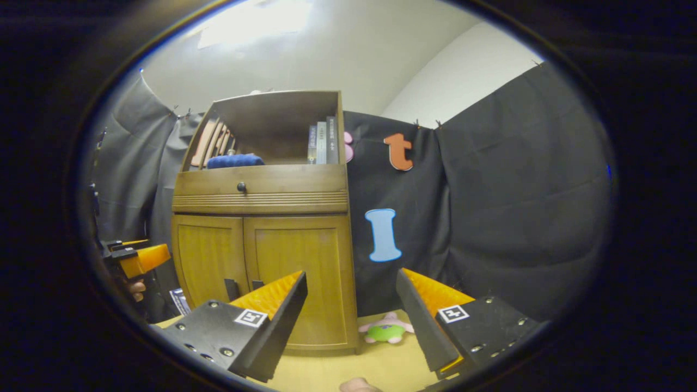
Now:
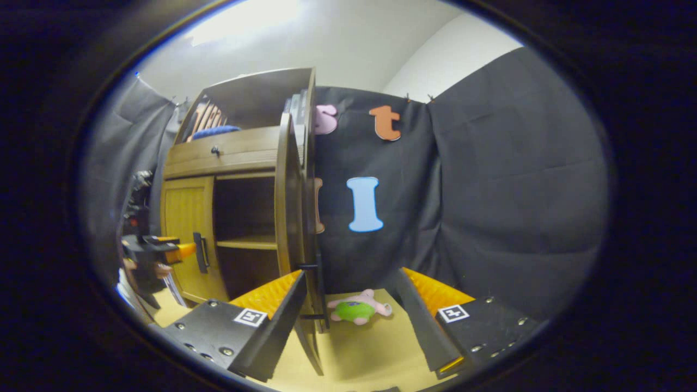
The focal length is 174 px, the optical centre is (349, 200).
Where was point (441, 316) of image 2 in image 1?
on the gripper
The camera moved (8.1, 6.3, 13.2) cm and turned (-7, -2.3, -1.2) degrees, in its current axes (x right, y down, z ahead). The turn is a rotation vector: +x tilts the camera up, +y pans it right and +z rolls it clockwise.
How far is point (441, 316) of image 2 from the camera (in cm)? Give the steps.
Match in image 1: it moves with the camera, so can't triangulate
Depth ≈ 6.4 cm
